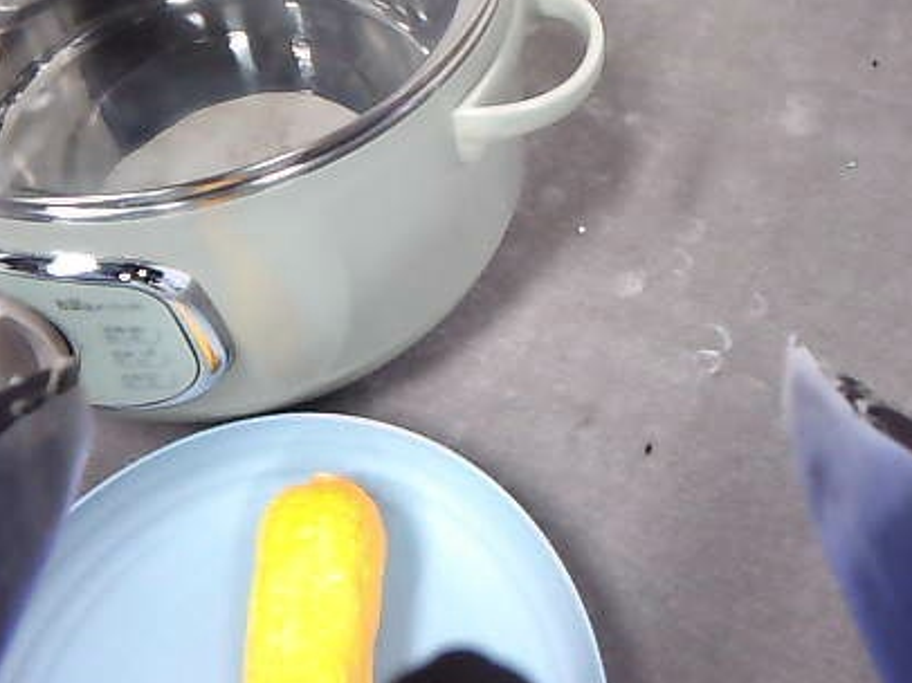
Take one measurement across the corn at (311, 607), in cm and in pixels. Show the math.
True size ≈ 3.9 cm
Opposite edges: (252, 602), (377, 614)
Apparent size = √((377 - 252)² + (614 - 602)²) = 126 px
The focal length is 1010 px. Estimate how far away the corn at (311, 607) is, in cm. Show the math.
Depth = focal length · true size / apparent size = 1010 · 3.9 / 126 = 31.3 cm
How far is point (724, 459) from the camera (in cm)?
36.1
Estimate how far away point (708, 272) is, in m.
0.412
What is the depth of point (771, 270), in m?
0.411
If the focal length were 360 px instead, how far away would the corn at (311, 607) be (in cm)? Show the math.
Depth = focal length · true size / apparent size = 360 · 3.9 / 126 = 11.1 cm
